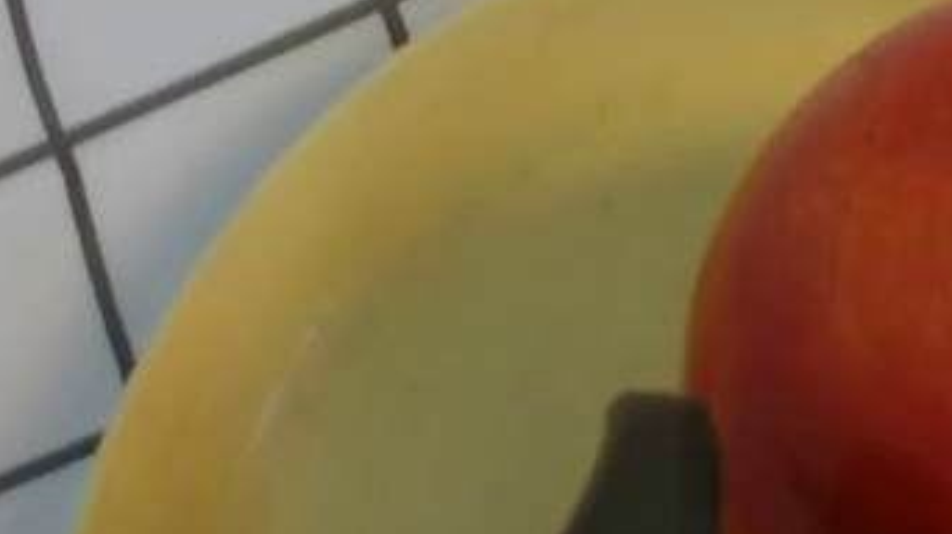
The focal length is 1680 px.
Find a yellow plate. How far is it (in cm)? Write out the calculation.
Pixel: (352, 451)
Opposite edges: (374, 81), (655, 385)
Apparent size = √((655 - 374)² + (385 - 81)²) = 414 px
True size ≈ 5.3 cm
Depth = focal length × true size / apparent size = 1680 × 5.3 / 414 = 21.5 cm
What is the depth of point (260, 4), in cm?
24.3
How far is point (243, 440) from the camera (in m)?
0.220
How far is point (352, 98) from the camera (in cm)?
21.6
